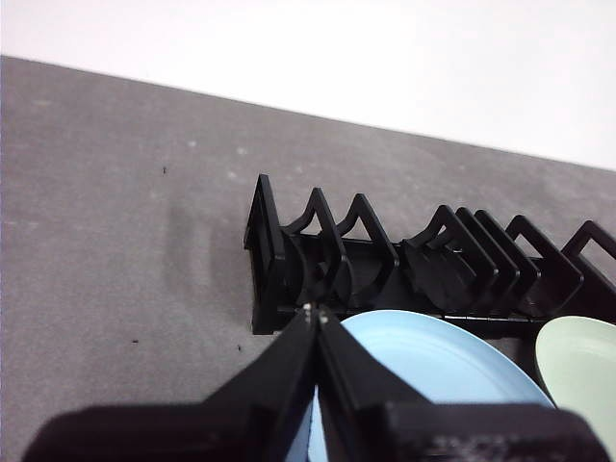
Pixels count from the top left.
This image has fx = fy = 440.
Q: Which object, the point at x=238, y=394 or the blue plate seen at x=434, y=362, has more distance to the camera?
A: blue plate seen at x=434, y=362
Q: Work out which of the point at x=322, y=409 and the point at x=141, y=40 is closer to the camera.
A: point at x=322, y=409
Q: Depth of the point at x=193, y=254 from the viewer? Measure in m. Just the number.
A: 0.402
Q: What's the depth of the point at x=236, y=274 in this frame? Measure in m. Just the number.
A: 0.396
